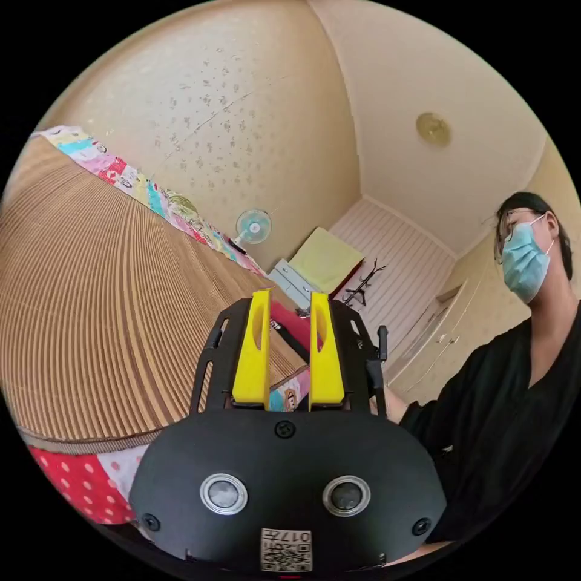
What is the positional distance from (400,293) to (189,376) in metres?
3.447

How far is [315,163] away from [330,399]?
2.895 meters

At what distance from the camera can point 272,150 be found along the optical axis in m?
1.592

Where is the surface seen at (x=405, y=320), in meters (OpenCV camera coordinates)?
(2.104, 0.434, 2.761)

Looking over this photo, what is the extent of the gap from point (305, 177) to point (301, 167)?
19.2 cm

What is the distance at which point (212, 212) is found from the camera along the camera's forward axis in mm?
1708

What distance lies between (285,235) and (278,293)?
172.7 cm

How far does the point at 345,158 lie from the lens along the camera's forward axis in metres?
2.304

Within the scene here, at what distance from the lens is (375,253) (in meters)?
3.116

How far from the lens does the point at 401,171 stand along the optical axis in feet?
6.709

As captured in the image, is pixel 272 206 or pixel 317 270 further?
pixel 317 270

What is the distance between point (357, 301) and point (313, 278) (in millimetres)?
938

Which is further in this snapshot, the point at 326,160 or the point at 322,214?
the point at 322,214

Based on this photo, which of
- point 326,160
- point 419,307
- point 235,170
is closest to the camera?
point 235,170

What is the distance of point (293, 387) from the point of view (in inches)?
14.17

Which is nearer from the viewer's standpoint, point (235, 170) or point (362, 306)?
point (235, 170)

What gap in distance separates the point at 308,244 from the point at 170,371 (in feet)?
10.415

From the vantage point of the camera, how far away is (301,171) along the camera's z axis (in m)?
2.070

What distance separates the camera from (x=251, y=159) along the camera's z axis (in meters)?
1.532

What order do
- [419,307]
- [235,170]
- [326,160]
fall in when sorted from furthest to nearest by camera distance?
[419,307]
[326,160]
[235,170]

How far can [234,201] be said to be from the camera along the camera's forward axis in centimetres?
180.3

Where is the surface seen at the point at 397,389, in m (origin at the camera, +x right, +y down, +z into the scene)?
(1.293, 1.135, 1.685)

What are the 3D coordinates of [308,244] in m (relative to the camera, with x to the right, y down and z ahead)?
(0.302, -0.997, 3.123)
